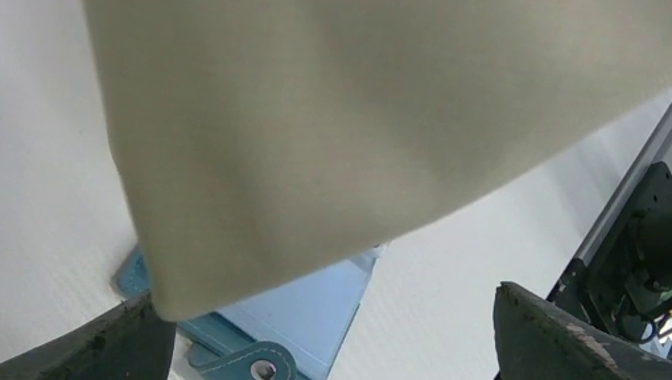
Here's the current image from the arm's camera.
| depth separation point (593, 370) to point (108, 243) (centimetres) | 13.5 |
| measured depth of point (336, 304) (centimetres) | 26.7 |
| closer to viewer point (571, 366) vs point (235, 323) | point (571, 366) |
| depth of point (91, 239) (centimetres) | 22.0 |
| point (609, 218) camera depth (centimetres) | 44.7 |
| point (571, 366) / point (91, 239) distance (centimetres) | 18.3 |
